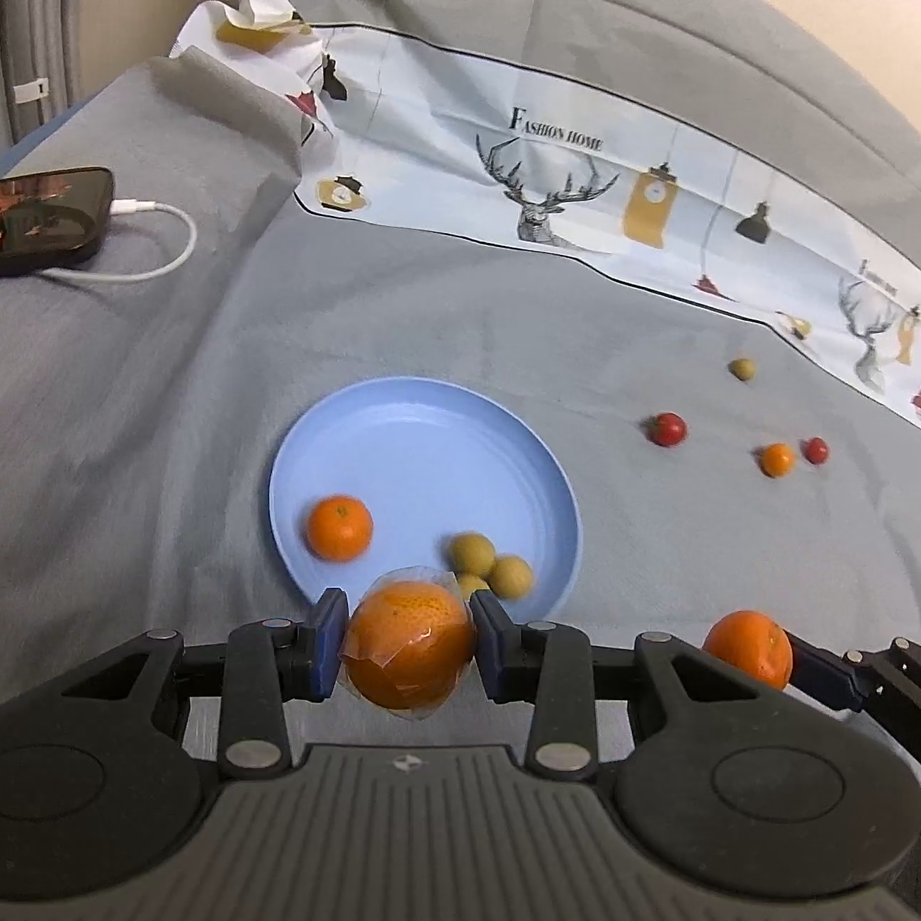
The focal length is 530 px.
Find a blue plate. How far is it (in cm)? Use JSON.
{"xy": [440, 462], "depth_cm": 35.6}
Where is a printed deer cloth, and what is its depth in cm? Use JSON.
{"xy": [424, 135], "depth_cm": 52.8}
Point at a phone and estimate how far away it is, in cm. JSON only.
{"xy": [19, 225], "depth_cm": 17.4}
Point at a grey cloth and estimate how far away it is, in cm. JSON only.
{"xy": [66, 452], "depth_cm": 19.1}
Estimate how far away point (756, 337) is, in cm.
54.2
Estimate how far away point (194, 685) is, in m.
0.090
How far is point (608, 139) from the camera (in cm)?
52.0
